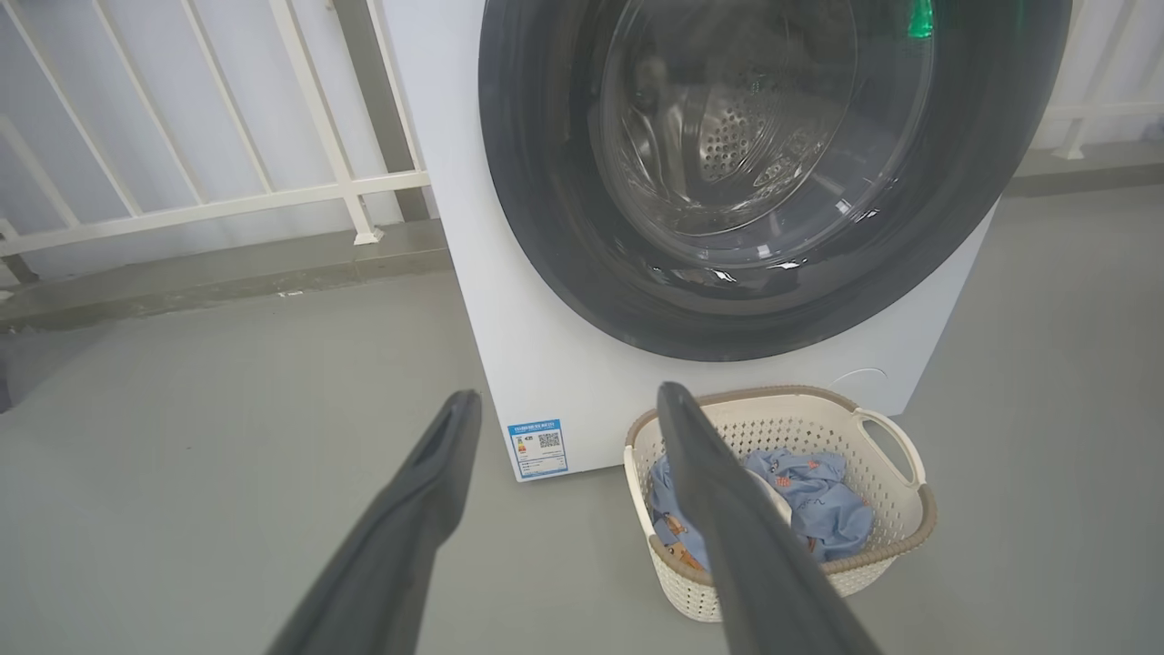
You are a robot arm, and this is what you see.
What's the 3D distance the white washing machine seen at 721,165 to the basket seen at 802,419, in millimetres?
That's roughly 327 mm.

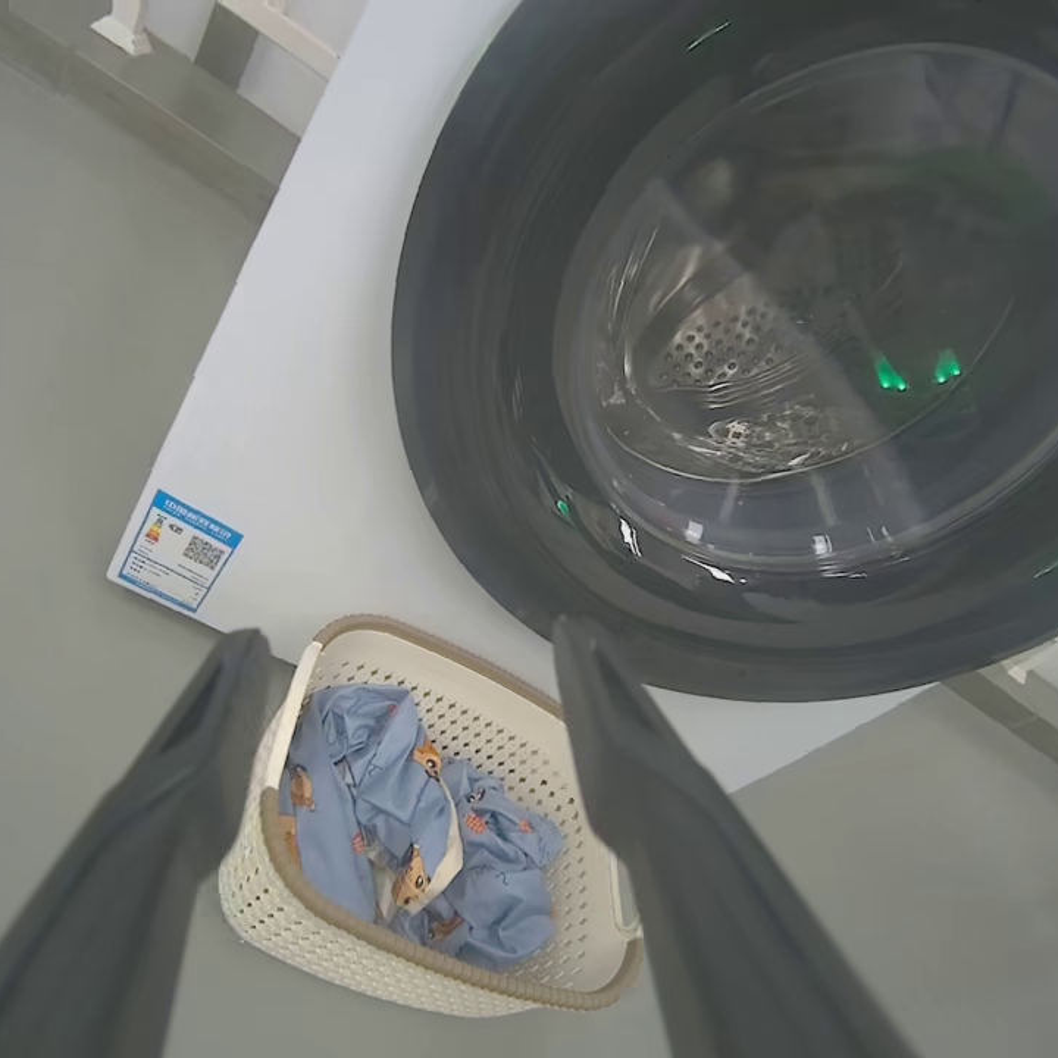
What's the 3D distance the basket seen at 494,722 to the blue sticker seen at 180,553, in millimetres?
That's roughly 275 mm.

